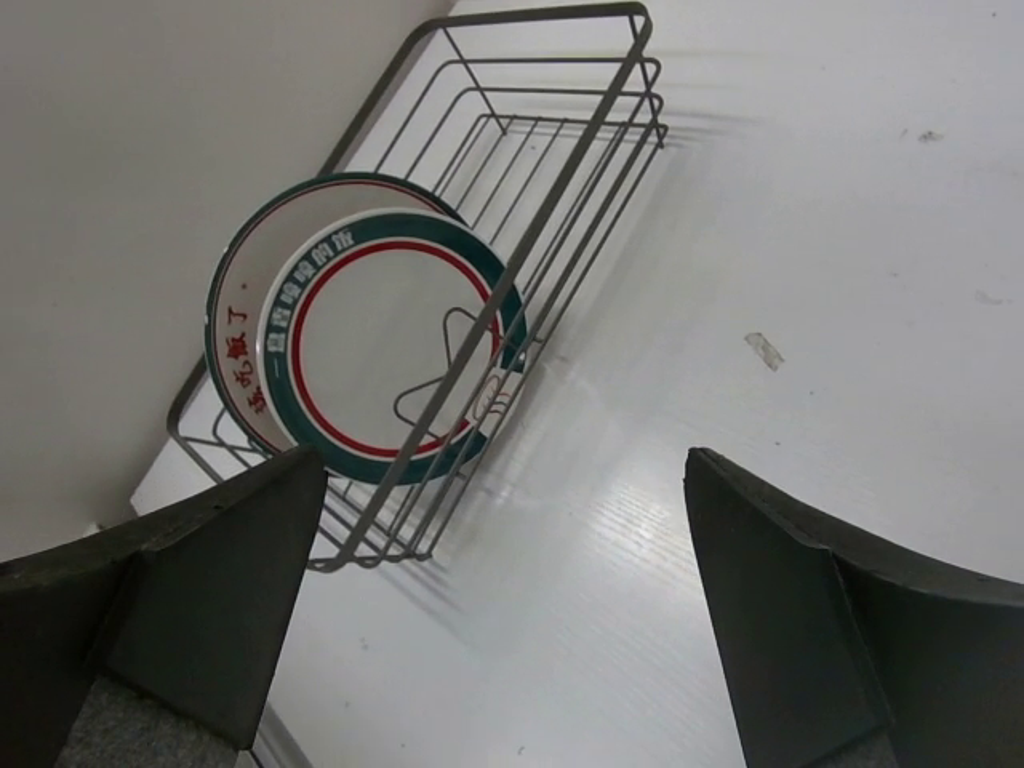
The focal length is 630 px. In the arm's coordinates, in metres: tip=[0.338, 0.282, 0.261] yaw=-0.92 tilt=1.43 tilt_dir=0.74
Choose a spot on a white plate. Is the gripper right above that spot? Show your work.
White plate: pixel (300, 212)
Where the gripper would land: (750, 617)
Gap right in the picture: about -0.176 m
Gap up in the picture: about 0.211 m
Picture right, in the arm's axes = (cos(yaw), sin(yaw)) = (cos(-0.92), sin(-0.92)) = (0.606, -0.796)
Picture up, in the arm's axes = (-sin(yaw), cos(yaw)) = (0.796, 0.606)
Move = gap right * picture right + gap up * picture up = -0.176 * (0.606, -0.796) + 0.211 * (0.796, 0.606) = (0.061, 0.268) m
Goal = tip + move = (0.338, 0.282) + (0.061, 0.268) = (0.399, 0.550) m
Length of the move = sqrt(0.061^2 + 0.268^2) = 0.275 m
Lined up (within 0.02 m)? 0.275 >= 0.02, so no
